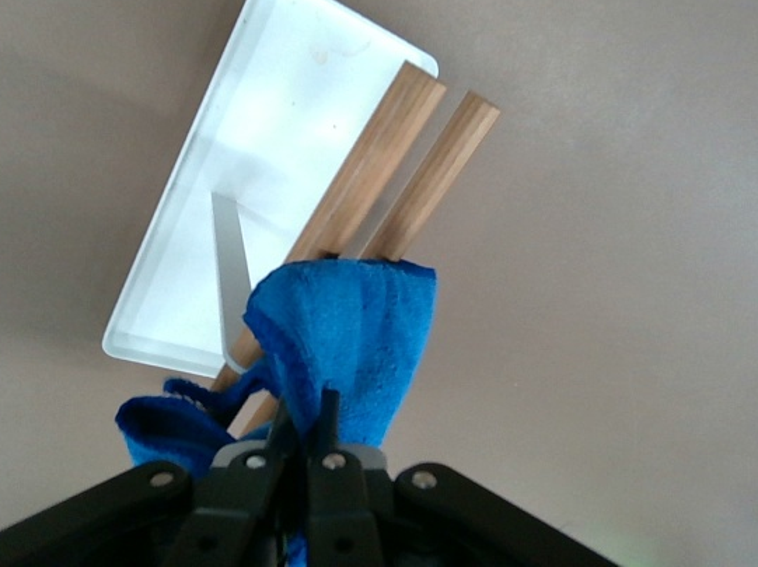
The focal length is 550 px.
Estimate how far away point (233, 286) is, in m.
0.25
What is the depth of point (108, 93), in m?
0.26
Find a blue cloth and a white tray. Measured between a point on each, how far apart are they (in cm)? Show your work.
Blue cloth: at (342, 325), depth ≈ 18.4 cm
White tray: at (304, 70), depth ≈ 28.1 cm
Offset in the image plane ≈ 11.8 cm
Depth offset = 28.1 - 18.4 = 9.7 cm
Total distance = √(offset in the image plane² + depth offset²) = √(11.8² + 9.7²) = 15.3 cm
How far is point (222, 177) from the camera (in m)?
0.30
